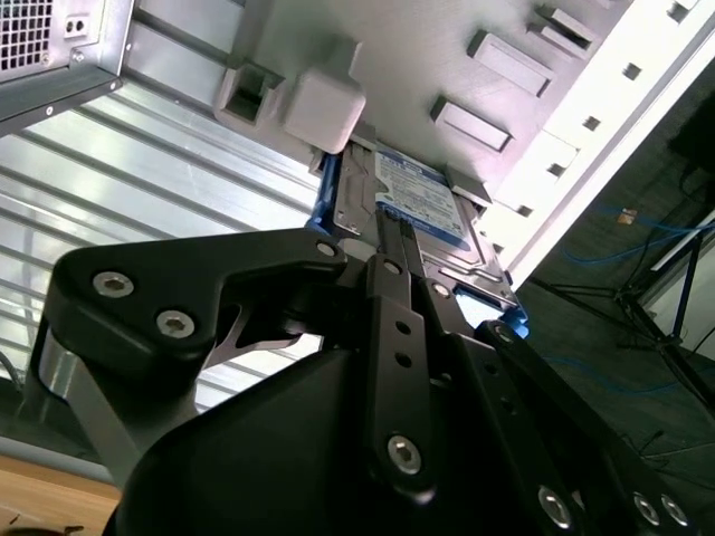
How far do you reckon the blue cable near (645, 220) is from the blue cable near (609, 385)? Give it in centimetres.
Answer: I'd say 65.2 cm.
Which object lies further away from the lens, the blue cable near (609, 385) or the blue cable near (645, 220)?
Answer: The more distant is the blue cable near (609, 385).
